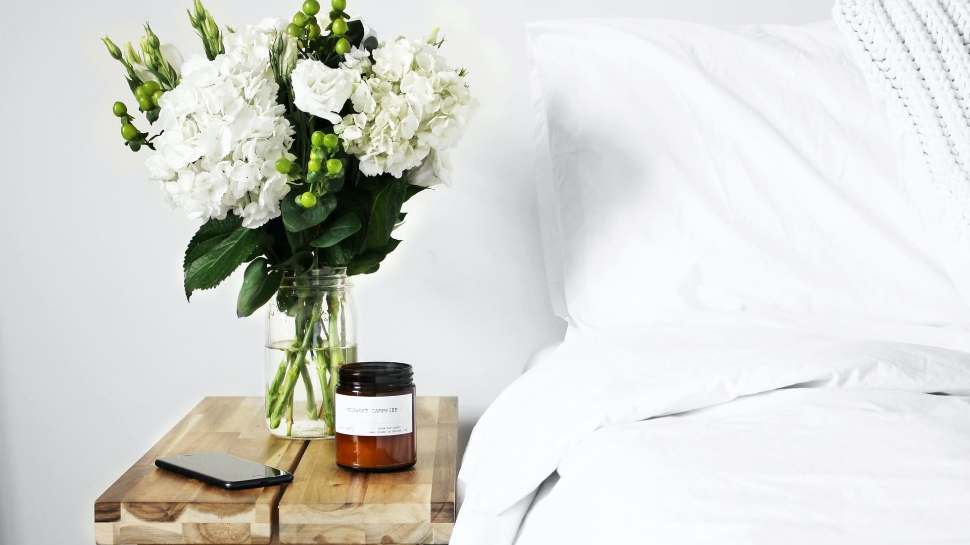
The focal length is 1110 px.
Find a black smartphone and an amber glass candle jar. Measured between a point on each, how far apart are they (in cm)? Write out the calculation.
Black smartphone: pixel (224, 470), depth ≈ 98.1 cm
Amber glass candle jar: pixel (376, 416), depth ≈ 99.4 cm
Difference across the image ≈ 14.0 cm
Depth difference = 99.4 - 98.1 = 1.3 cm
Distance = √(difference across the image² + depth difference²) = √(14.0² + 1.3²) = 14.1 cm
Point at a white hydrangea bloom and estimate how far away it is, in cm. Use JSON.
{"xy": [225, 136], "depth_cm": 96.6}
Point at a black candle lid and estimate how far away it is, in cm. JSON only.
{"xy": [376, 373], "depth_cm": 100.0}
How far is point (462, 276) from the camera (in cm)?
138.0
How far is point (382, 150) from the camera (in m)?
1.008
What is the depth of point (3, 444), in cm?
135.8
